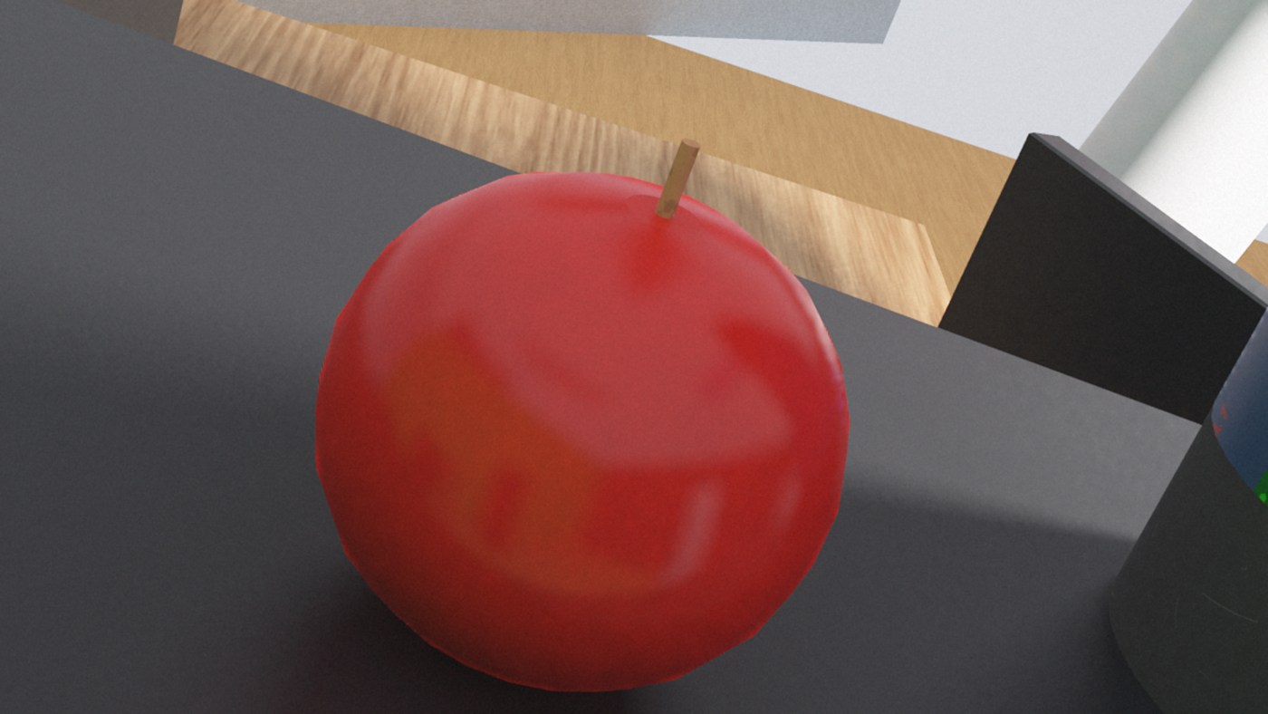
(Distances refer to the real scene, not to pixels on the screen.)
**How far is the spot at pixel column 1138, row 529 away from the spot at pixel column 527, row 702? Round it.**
16 centimetres

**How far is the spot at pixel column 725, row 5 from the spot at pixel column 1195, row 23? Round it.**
434 centimetres

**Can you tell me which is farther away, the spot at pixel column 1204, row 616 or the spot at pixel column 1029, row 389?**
The spot at pixel column 1029, row 389

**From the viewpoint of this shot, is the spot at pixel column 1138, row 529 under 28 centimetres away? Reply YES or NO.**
NO

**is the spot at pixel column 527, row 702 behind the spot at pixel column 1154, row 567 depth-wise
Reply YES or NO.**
NO

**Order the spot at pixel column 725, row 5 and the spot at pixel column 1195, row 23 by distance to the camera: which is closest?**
The spot at pixel column 1195, row 23

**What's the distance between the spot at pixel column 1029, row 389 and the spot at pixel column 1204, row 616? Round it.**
11 centimetres

